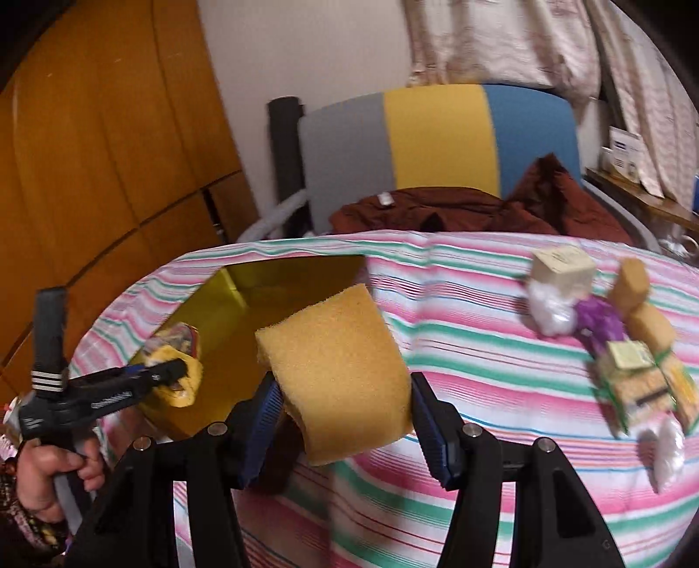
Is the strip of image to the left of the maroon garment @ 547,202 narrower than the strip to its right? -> No.
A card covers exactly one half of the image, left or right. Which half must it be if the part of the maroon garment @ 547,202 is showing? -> Left.
